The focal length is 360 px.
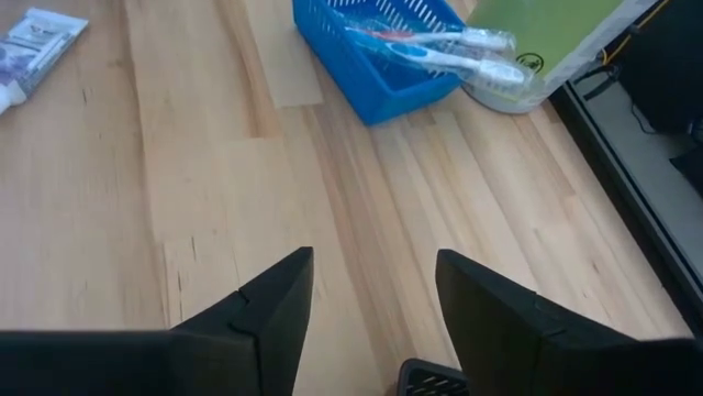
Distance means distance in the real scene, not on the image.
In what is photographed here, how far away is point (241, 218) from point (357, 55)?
0.136 meters

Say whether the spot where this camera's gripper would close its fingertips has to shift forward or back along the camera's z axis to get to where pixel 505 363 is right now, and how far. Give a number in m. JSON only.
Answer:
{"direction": "back", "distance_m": 0.040}

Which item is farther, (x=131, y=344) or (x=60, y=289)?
(x=60, y=289)

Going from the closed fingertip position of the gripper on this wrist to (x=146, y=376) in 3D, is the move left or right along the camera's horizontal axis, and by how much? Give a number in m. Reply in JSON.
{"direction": "left", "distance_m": 0.031}

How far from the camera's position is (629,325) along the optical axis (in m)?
0.281

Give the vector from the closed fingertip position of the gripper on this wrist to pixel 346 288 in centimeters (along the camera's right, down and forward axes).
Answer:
(-1.2, 3.8, 12.0)

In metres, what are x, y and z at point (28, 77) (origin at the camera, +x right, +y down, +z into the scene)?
(-0.196, -0.075, 0.217)

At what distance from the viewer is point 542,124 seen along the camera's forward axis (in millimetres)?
355

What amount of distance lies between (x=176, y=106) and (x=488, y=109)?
10.74 inches

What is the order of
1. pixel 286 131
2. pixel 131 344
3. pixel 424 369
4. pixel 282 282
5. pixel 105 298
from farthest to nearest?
1. pixel 286 131
2. pixel 105 298
3. pixel 424 369
4. pixel 282 282
5. pixel 131 344

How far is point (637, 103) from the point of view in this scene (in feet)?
6.461

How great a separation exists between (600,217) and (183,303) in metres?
0.348

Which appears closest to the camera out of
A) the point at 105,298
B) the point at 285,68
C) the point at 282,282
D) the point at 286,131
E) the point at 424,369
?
the point at 282,282

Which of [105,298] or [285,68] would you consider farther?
[285,68]

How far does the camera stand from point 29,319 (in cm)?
17.7

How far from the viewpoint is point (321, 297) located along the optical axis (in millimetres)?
222

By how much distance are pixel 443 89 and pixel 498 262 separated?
14.1cm

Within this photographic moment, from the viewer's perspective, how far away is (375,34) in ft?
0.923

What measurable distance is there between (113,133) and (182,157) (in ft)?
0.149

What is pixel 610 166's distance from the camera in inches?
13.09

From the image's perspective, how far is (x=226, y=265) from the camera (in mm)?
215

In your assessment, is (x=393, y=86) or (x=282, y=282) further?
(x=393, y=86)

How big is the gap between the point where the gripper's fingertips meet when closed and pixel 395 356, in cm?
13.7

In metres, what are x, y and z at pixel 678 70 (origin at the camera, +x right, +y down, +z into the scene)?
(1.665, -0.650, 1.786)

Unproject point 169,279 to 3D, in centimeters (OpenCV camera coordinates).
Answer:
(-10.2, 4.6, 20.2)

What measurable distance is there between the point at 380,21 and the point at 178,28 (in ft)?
0.593

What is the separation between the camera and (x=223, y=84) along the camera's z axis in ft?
0.884
